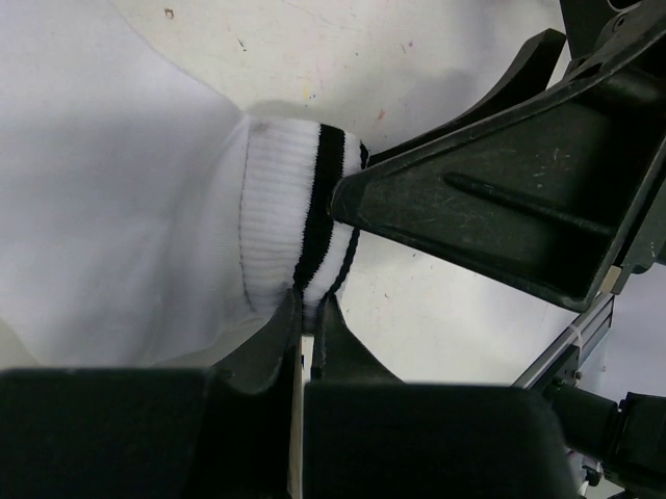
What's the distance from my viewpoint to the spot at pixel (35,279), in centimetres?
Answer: Roughly 11.1 cm.
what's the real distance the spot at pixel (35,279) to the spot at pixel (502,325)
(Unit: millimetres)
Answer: ~337 mm
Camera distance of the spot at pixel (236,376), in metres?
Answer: I'd estimate 0.073 m.
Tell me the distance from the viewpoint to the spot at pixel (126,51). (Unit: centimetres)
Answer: I'd estimate 11.7 cm.
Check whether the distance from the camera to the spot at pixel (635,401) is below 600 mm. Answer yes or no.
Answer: Yes
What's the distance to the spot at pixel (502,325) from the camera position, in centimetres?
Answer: 35.1 cm.
